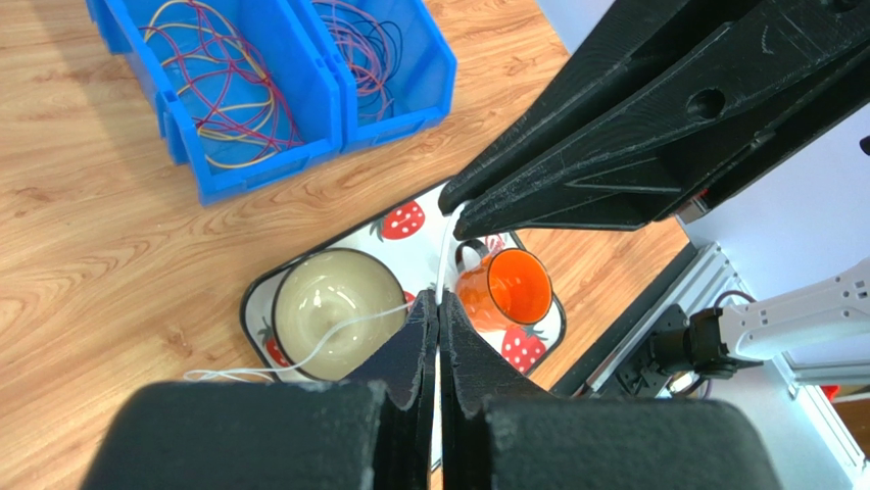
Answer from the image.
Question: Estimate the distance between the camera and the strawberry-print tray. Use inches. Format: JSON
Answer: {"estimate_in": 21.3}

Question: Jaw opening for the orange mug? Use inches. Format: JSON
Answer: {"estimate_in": 4.4}

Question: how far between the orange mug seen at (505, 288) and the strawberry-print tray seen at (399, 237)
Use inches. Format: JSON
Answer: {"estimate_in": 5.7}

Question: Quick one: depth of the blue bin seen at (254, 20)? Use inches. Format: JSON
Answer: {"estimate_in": 19.3}

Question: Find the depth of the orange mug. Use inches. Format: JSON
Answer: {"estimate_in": 21.2}

